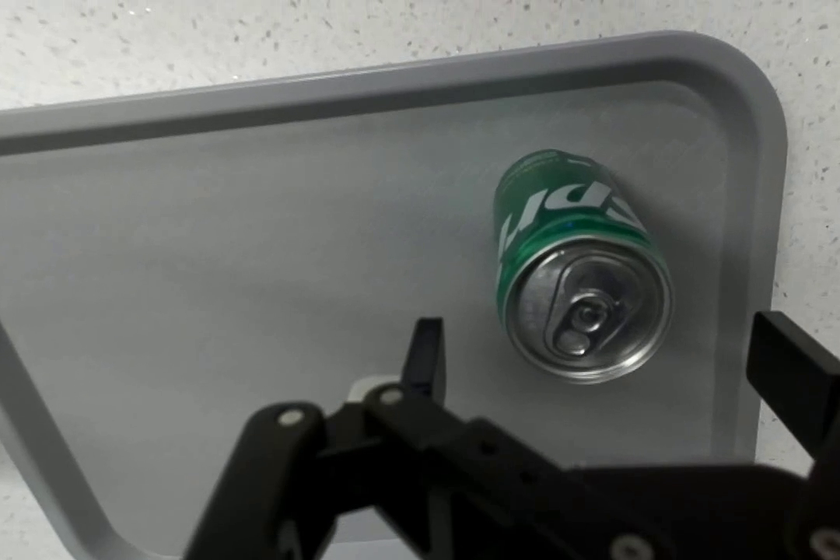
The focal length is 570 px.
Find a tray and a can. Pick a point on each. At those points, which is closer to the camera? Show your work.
Tray: at (238, 226), depth ≈ 27.7 cm
Can: at (583, 282), depth ≈ 17.5 cm
Depths: 17.5 < 27.7
Answer: can
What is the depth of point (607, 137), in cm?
25.8
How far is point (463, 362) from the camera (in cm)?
31.0
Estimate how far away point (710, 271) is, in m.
0.287
